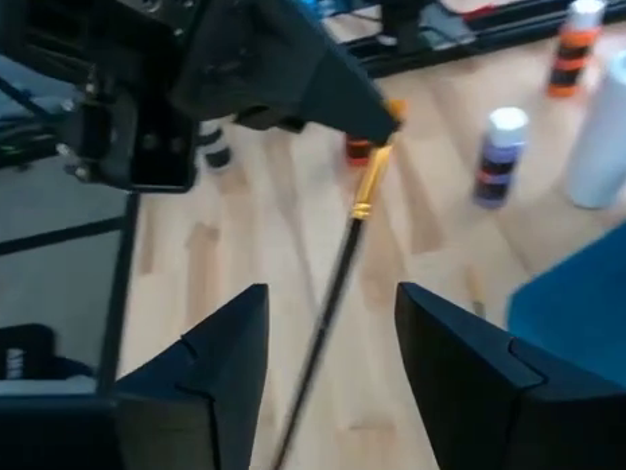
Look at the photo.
How far away does point x=214, y=63 sit from the point where this was shot (cm)? A rough figure will do.
16 centimeters
Depth estimate for point x=349, y=39, please. Use cm. A rough figure will do.
63 centimeters
I'd like the distance from the camera to point x=451, y=16. Use cm. A rough figure will do.
58 centimeters
does the camera sit more than 60 centimeters from point x=66, y=323
Write 1 for yes and 0 for no.
1
Estimate the camera's range to point x=338, y=127. Use cm. A rough figure will do.
16 centimeters
Tell me the distance from the camera to point x=290, y=214. Use cm. A rough figure will do.
47 centimeters
